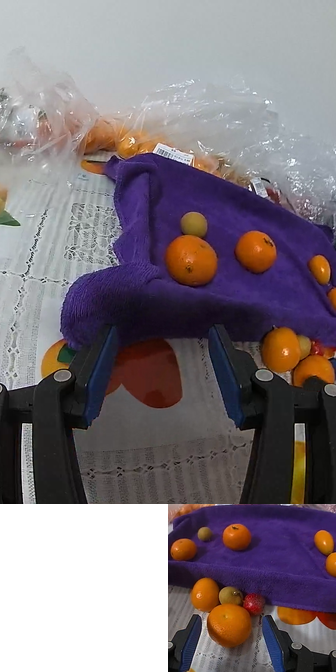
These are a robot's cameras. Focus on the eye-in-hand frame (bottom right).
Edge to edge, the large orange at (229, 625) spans 3.8 cm.
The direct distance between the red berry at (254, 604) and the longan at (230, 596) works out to 2.4 cm.
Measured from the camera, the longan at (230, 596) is 13.8 cm away.
